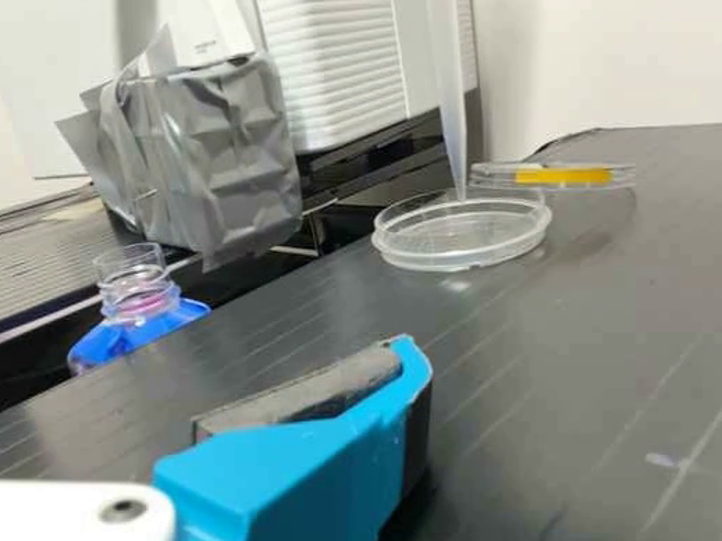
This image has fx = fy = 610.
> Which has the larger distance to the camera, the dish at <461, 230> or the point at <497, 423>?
dish at <461, 230>
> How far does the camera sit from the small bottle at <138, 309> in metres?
0.313
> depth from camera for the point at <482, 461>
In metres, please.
0.162
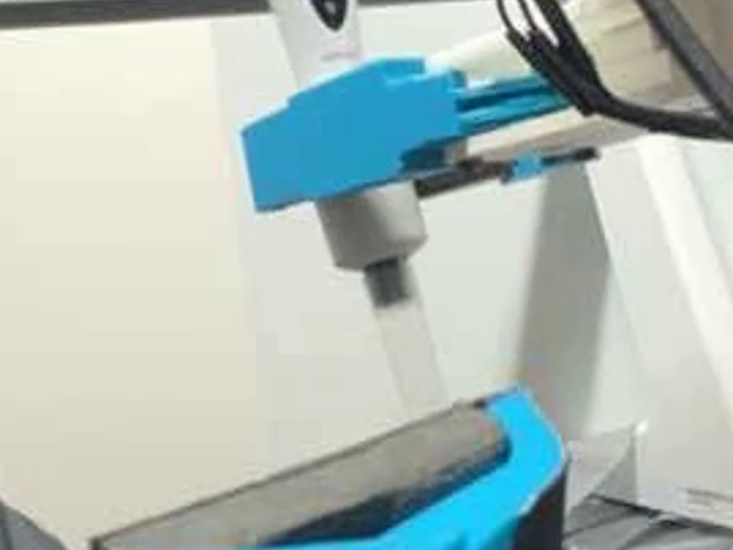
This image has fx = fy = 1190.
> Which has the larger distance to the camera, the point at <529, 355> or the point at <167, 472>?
point at <167, 472>
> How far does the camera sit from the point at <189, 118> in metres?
0.730
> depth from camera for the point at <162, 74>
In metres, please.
0.724
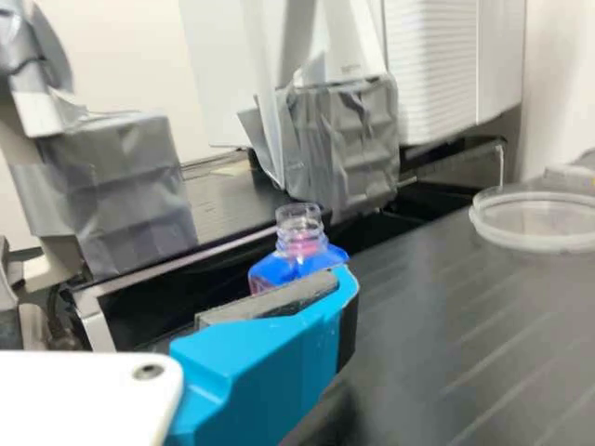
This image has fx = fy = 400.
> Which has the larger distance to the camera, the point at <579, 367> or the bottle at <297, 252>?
bottle at <297, 252>
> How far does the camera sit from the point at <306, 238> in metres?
0.309
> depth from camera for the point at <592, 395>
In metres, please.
0.153
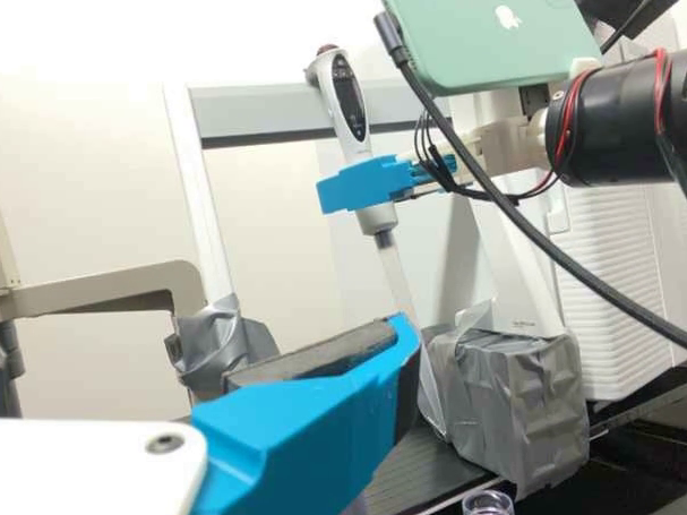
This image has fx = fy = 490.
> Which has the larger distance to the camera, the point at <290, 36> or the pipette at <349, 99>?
point at <290, 36>
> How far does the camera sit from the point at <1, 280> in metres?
0.313
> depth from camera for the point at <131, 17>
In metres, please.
0.668
